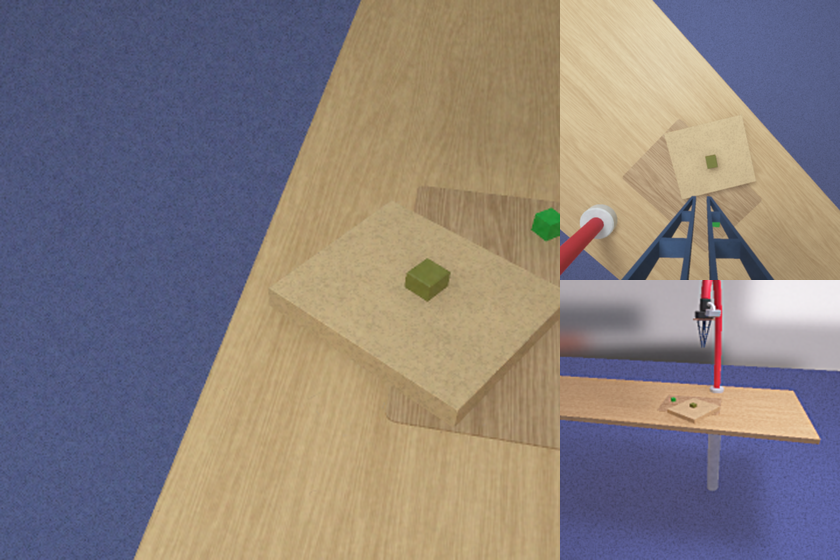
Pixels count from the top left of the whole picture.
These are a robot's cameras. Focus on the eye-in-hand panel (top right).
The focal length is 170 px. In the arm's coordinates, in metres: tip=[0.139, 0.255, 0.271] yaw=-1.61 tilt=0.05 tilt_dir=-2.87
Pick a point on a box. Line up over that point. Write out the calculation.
Box: at (707, 143)
Going straight down, the gripper lands at: (701, 144)
Error right in the image ≈ 0.017 m
Error up in the image ≈ 0.004 m
Image right, in the arm's axes = (cos(yaw), sin(yaw)) = (cos(-1.61), sin(-1.61)) = (-0.039, -0.999)
Image up, in the arm's axes = (-sin(yaw), cos(yaw)) = (0.999, -0.039)
Move = error right × image right + error up × image up = 0.017 × (-0.039, -0.999) + 0.004 × (0.999, -0.039) = (0.003, -0.017) m
Target = tip + move = (0.139, 0.255) + (0.003, -0.017) = (0.142, 0.238) m
Length of the move = √(0.003² + (-0.017)²) = 0.017 m
Lined up before the move (within 0.02 m)? 0.017 < 0.02, so yes
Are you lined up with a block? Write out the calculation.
Block: at (711, 161)
Going straight down, the gripper lands at: (701, 144)
Error right in the image ≈ 0.027 m
Error up in the image ≈ -0.039 m
Image right, in the arm's axes = (cos(yaw), sin(yaw)) = (cos(-1.61), sin(-1.61)) = (-0.039, -0.999)
Image up, in the arm's axes = (-sin(yaw), cos(yaw)) = (0.999, -0.039)
Move = error right × image right + error up × image up = 0.027 × (-0.039, -0.999) + (-0.039) × (0.999, -0.039) = (-0.040, -0.025) m
Target = tip + move = (0.139, 0.255) + (-0.040, -0.025) = (0.099, 0.230) m
Length of the move = √((-0.040)² + (-0.025)²) = 0.047 m
Lined up (within 0.02 m)? 0.047 ≥ 0.02, so no
